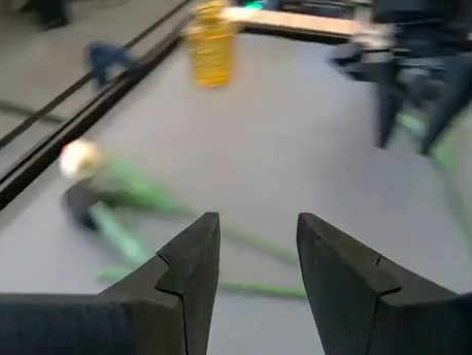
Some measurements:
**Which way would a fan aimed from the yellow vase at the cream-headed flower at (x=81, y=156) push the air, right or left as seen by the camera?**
left

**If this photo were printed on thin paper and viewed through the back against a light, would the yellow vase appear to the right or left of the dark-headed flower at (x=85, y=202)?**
left

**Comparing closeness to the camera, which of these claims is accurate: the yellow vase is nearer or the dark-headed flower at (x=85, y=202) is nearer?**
the dark-headed flower is nearer

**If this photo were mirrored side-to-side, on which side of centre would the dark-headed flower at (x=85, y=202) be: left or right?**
right

